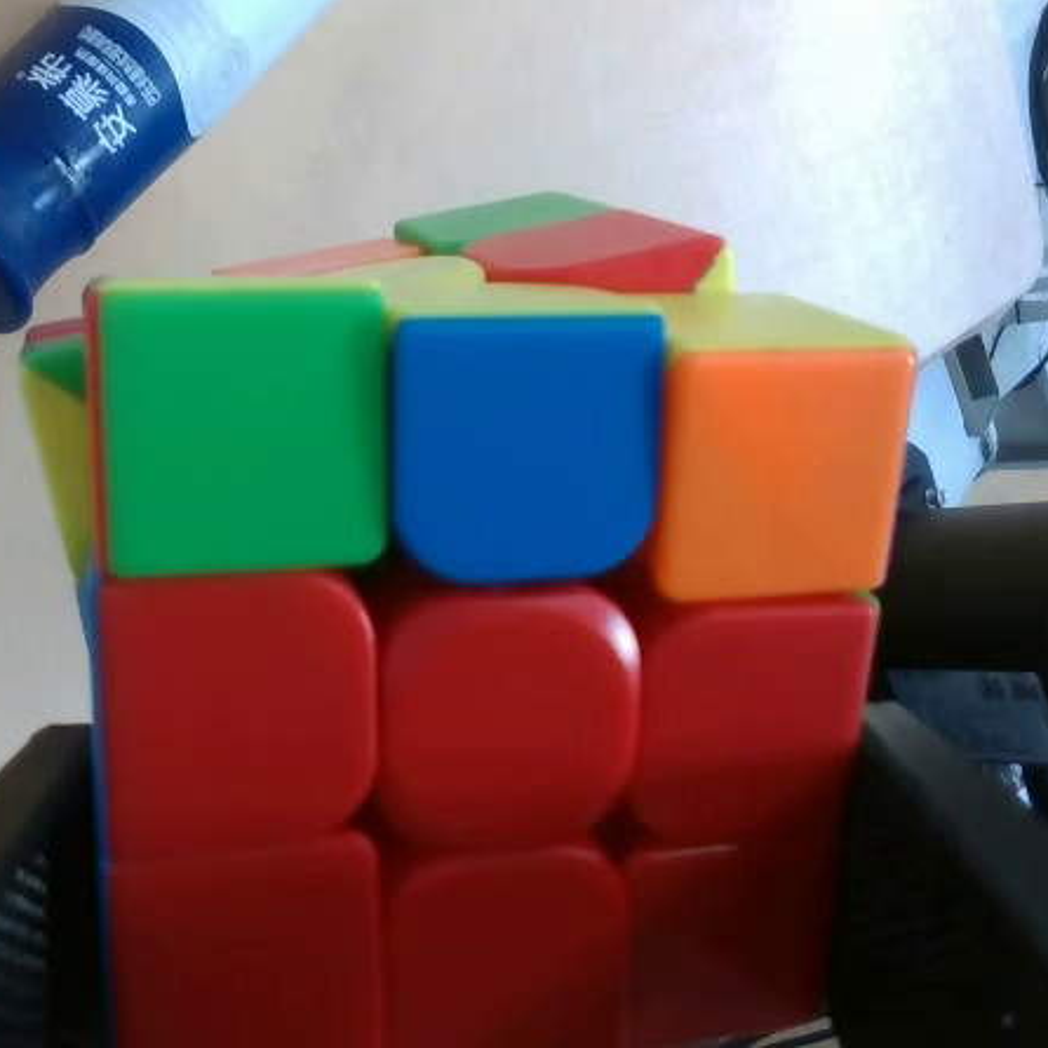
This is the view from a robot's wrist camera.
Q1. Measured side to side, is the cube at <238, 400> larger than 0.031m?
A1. No

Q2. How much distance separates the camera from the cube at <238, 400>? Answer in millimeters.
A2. 80mm

